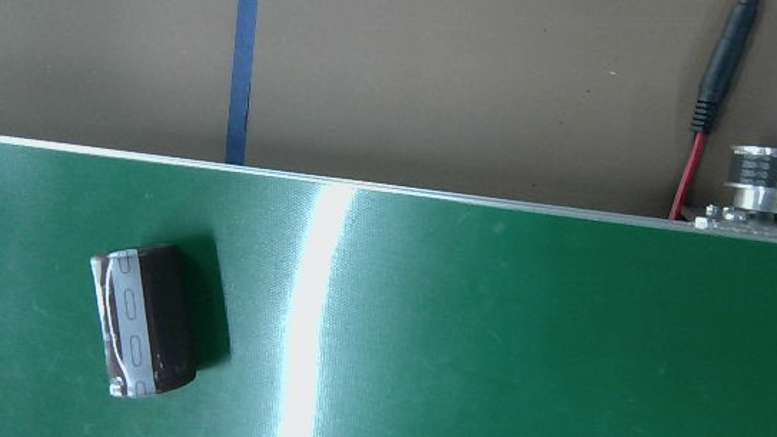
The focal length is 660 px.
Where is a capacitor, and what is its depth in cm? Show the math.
Position in the image: (136, 280)
Edge pixels: (134, 248), (155, 392)
Span in the image = √((155 - 134)² + (392 - 248)²) = 146 px
Actual span ≈ 5.4 cm
Depth = focal length × actual span / span in the image = 660 × 5.4 / 146 = 24.4 cm
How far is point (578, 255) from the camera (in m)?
0.22
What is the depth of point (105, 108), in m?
0.34
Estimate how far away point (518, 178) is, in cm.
28.4
